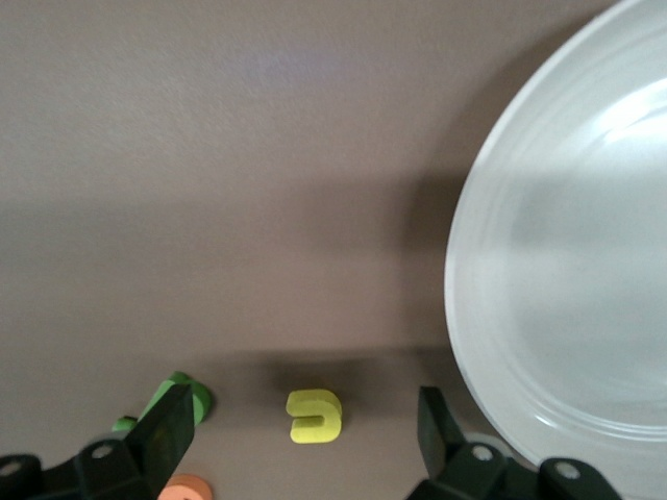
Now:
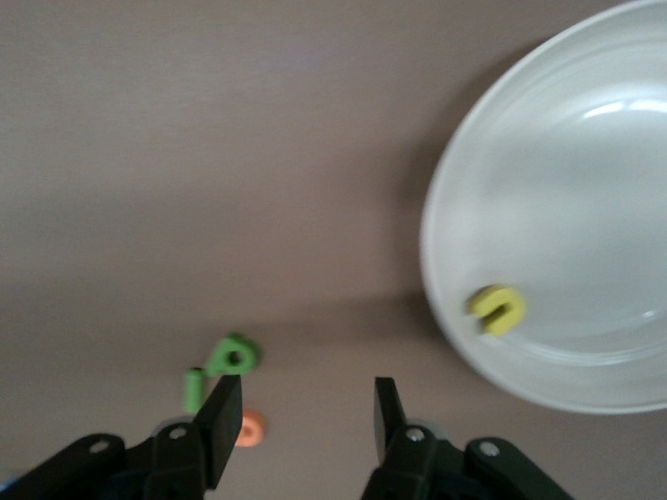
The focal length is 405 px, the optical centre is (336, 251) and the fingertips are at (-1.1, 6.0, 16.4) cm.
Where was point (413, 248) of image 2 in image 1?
[425, 295]
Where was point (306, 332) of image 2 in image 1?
[276, 380]
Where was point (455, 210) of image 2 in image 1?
[479, 256]
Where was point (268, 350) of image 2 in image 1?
[224, 400]
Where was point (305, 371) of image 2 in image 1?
[271, 430]
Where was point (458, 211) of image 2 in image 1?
[481, 257]
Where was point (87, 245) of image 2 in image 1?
out of view
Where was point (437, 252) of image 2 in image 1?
[457, 300]
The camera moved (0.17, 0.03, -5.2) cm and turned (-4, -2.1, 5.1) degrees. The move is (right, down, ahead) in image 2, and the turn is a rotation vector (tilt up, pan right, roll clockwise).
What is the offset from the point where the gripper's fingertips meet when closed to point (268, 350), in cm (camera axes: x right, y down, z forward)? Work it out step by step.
In image 1: (224, 400)
Lens distortion: small
Without the rotation = (224, 400) rotated by (4, 2.1, -5.1) degrees = (254, 376)
Parallax in y = 376 - 350 = 26 px
Pixels from centre = 376 - 251 = 125 px
Depth = (focal length * move down - pixels from centre * move ahead) / parallax = (405 * 0.03 - 125 * (-5.2)) / 26 = (12.15 - (-650)) / 26 = 662.15 / 26 = 25.5 cm
Right of the camera = (x - centre x) * depth / focal length = (268 - 336) * 25.5 / 405 = -4.3 cm
Down from the camera = (y - centre y) * depth / focal length = (350 - 251) * 25.5 / 405 = 6.2 cm
Offset = (right, down, depth) - fingertips = (-4.3, 6.2, 25.5) - (-1.1, 6.0, 16.4) = (-3.2, 0.2, 9.1) cm
If I closed now, would that point be between the fingertips? no
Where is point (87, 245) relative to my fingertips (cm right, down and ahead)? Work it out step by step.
In image 1: out of view, so can't triangulate
Depth: about 23.9 cm
Right of the camera: about -14.9 cm
Down from the camera: about -0.4 cm
Offset = (right, down, depth) - fingertips = (-14.9, -0.4, 23.9) - (-1.1, 6.0, 16.4) = (-13.8, -6.4, 7.5) cm
If I closed now, would that point be between the fingertips? no
